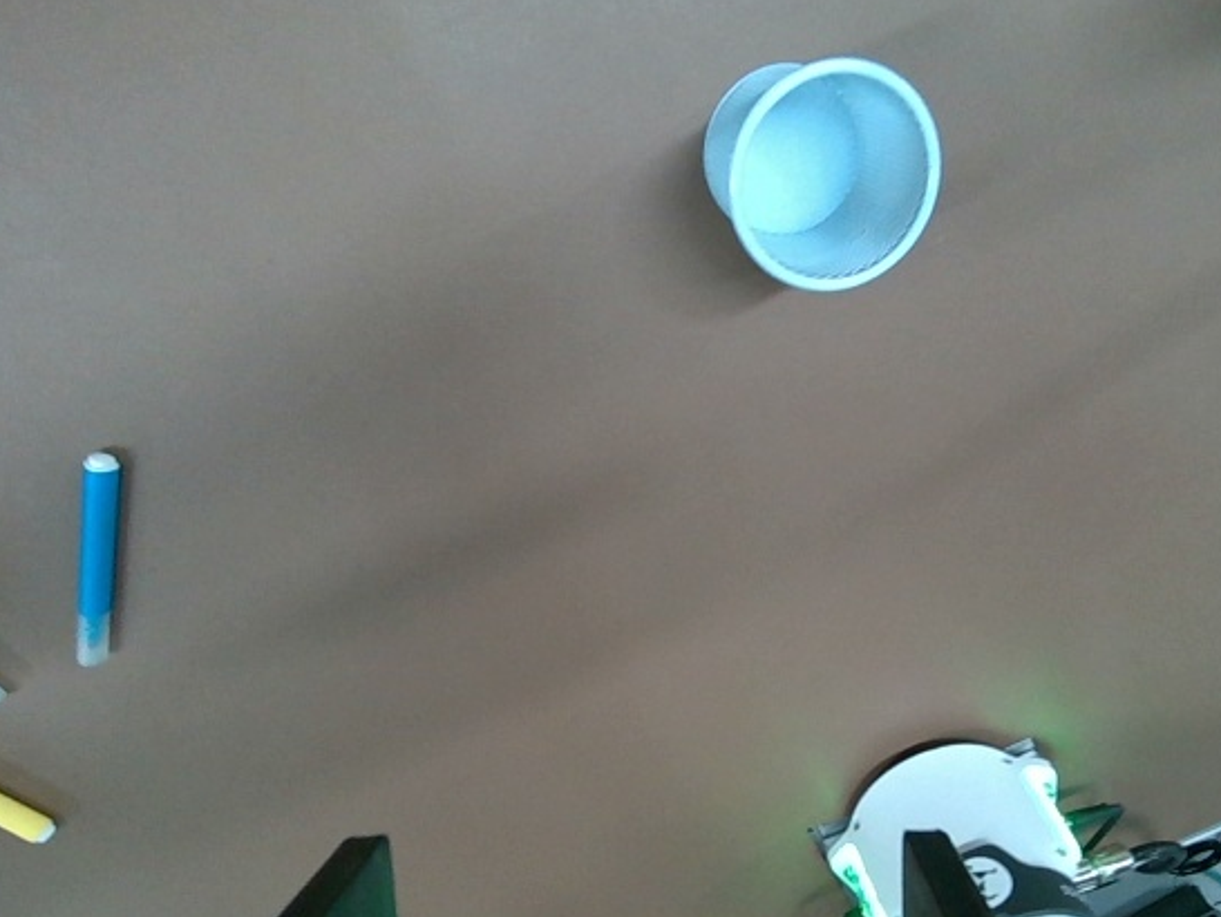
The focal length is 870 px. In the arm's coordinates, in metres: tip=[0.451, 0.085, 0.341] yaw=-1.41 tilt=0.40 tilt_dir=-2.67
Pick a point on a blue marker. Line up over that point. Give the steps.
Blue marker: pixel (101, 466)
Spot straight below the gripper: (592, 342)
Gap right in the picture ≈ -0.257 m
Gap up in the picture ≈ -0.046 m
Picture right, in the arm's axes = (cos(yaw), sin(yaw)) = (cos(-1.41), sin(-1.41)) = (0.160, -0.987)
Picture up, in the arm's axes = (-sin(yaw), cos(yaw)) = (0.987, 0.160)
Move = gap right × picture right + gap up × picture up = -0.257 × (0.160, -0.987) + (-0.046) × (0.987, 0.160) = (-0.087, 0.246) m
New position = tip + move = (0.451, 0.085) + (-0.087, 0.246) = (0.364, 0.331) m
Distance to move = √((-0.087)² + 0.246²) = 0.261 m
Already lined up (within 0.02 m)? 0.261 ≥ 0.02, so no
